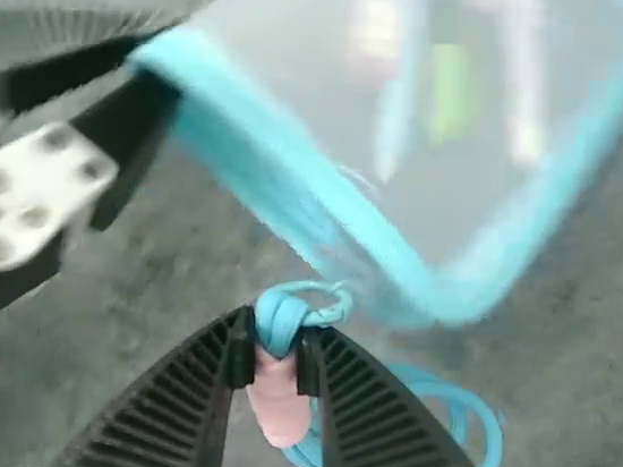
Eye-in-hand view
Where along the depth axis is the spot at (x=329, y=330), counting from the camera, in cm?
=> Approximately 12.5 cm
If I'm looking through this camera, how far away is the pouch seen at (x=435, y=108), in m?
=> Approximately 0.252 m
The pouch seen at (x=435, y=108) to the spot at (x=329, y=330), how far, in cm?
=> Approximately 16.3 cm
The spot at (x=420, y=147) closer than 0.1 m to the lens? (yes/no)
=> No
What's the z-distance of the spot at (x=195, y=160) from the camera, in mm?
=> Approximately 243 mm
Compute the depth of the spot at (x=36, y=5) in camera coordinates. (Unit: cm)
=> Approximately 24.2 cm
